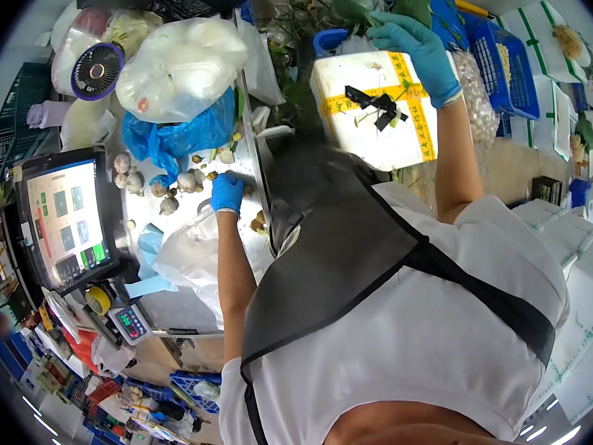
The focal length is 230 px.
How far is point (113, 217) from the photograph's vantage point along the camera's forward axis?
1.948 feet

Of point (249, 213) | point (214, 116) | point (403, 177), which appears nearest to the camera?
point (214, 116)

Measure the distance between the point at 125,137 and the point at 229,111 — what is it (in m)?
0.318

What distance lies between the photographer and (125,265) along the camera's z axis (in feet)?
2.170

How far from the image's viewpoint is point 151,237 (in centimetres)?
64.9

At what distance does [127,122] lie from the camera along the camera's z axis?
457 mm

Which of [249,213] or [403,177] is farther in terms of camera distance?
[403,177]

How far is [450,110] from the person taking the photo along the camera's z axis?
23.8cm

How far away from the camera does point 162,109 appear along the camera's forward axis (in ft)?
1.324

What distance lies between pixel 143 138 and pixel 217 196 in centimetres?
28.0

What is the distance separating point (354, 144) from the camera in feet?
2.360

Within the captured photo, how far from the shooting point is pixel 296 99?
1.100m

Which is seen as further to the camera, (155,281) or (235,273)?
(155,281)

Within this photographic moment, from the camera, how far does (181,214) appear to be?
639mm

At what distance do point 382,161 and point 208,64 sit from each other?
0.629 m

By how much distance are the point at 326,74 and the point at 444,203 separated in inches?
22.32

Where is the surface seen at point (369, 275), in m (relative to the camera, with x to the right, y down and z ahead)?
(0.061, 0.045, 0.181)

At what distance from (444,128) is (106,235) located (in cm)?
94.5

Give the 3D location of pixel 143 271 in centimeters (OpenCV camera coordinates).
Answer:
(-55.1, 17.7, 67.2)

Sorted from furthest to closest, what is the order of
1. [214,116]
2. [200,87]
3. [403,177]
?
[403,177]
[214,116]
[200,87]

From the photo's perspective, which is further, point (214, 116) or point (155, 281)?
point (155, 281)

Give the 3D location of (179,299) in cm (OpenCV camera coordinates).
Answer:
(-46.0, 29.8, 77.2)

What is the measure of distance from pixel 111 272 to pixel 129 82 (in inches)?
24.90
